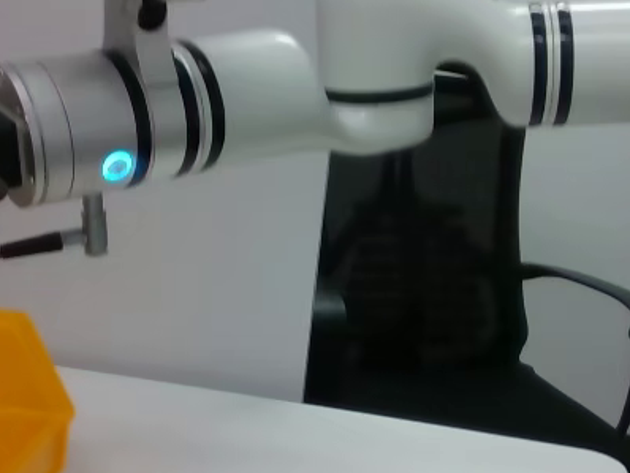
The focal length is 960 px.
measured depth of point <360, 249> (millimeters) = 1889
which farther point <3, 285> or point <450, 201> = point <450, 201>
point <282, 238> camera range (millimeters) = 858
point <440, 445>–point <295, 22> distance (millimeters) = 372
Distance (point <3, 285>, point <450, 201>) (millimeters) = 1157
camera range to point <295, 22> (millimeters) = 820
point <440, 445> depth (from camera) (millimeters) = 774
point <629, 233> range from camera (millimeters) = 2608
